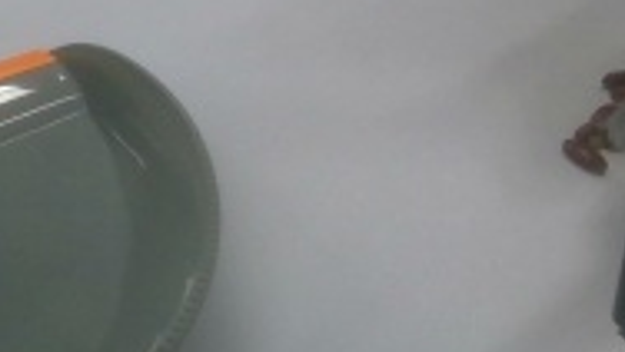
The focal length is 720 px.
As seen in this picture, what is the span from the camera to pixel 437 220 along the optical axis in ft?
0.735

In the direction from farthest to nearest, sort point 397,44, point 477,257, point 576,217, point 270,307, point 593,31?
point 593,31 > point 397,44 > point 576,217 > point 477,257 > point 270,307

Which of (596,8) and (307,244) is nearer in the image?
(307,244)

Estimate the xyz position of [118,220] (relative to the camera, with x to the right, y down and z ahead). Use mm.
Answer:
(-55, 13, 199)

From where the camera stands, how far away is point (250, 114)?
246mm

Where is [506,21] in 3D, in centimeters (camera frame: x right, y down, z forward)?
(8.3, -6.7, 32.4)

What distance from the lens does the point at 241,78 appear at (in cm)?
26.0

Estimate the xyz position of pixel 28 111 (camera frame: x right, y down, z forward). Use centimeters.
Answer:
(-9.1, -2.1, 22.1)

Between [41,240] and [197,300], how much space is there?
4.7 cm

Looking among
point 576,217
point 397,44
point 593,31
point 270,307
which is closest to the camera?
point 270,307

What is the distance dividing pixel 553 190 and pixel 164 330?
0.139 metres

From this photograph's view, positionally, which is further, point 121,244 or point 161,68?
point 161,68

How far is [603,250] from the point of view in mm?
227

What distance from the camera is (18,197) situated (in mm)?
196

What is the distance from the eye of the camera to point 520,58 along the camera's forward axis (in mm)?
302

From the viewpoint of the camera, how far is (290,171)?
229mm

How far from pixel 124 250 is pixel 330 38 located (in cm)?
13.7

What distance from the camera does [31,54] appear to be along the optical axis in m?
0.242

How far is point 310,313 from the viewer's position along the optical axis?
0.623 feet

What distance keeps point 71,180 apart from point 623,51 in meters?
0.237

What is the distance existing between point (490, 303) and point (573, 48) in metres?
0.154
